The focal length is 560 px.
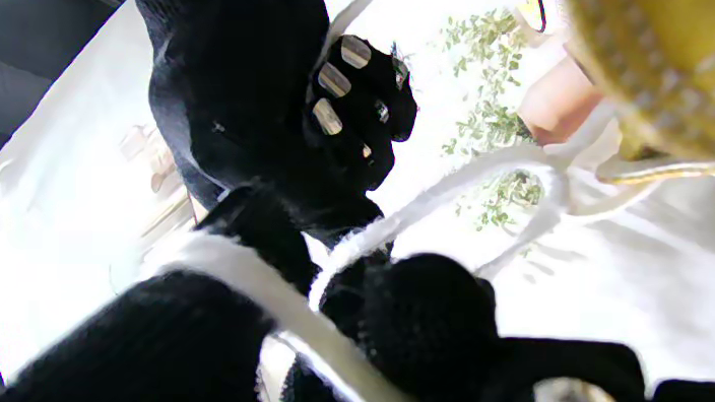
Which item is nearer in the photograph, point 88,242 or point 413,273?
point 413,273

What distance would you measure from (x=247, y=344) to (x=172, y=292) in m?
0.011

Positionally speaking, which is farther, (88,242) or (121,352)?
(88,242)

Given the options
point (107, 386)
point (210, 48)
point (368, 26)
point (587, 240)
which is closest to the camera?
point (107, 386)

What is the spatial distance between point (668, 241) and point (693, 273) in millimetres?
34

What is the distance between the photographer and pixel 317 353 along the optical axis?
0.255 ft

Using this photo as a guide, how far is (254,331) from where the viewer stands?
0.076 m

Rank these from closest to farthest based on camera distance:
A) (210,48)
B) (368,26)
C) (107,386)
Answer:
(107,386) → (210,48) → (368,26)

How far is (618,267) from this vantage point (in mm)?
467

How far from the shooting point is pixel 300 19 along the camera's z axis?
0.666 ft

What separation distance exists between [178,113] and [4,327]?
99.4 cm

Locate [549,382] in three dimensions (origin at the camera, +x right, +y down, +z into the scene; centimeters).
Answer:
(2.4, 2.3, 6.6)

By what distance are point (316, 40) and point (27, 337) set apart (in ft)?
3.092

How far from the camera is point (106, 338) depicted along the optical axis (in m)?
0.067

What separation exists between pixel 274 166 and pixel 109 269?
75.4 cm

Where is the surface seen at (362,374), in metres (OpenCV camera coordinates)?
(0.001, 0.024, 0.076)

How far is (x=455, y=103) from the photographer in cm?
61.1

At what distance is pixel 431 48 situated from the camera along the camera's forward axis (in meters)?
0.646

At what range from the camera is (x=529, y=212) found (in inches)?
21.02

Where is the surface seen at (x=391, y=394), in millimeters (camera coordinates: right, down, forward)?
(5, 27, 75)

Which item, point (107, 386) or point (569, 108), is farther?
point (569, 108)

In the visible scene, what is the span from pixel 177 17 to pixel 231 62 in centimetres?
2.0

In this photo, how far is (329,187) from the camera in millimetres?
205
